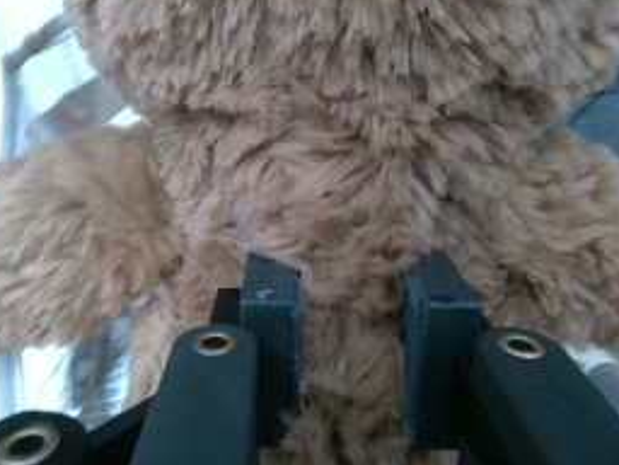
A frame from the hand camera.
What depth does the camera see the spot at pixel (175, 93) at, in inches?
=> Close to 3.7 in.
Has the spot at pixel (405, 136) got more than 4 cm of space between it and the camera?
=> yes
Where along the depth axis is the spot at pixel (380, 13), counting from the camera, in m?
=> About 0.087 m.
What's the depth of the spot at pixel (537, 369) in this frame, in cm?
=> I'd estimate 6.8 cm.
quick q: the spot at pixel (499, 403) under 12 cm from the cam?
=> yes
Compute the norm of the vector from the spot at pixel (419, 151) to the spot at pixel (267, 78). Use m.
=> The distance is about 0.030 m.
